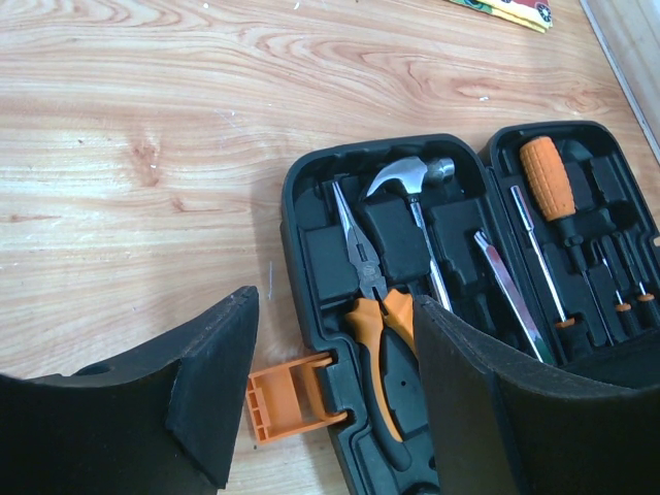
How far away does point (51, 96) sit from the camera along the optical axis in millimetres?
215

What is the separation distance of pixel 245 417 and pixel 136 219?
12.1 centimetres

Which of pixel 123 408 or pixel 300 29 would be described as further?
pixel 300 29

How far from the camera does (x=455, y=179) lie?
276mm

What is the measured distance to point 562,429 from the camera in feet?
0.167

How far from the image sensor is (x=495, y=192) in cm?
26.8

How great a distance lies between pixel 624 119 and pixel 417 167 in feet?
0.936

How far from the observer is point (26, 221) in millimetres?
198

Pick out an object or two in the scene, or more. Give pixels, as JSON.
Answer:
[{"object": "case", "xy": [300, 212]}]

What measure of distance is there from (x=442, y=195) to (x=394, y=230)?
0.182 feet

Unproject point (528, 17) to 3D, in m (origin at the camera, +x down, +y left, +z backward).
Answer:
(-0.216, -0.177, -0.366)

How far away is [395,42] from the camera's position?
1.027 feet

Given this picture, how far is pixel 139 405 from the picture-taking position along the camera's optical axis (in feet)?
0.203

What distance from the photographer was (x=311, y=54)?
0.927 feet

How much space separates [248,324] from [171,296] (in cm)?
9.9

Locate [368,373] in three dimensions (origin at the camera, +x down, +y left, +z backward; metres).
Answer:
(0.065, -0.017, -0.212)

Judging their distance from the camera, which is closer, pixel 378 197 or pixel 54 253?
pixel 54 253
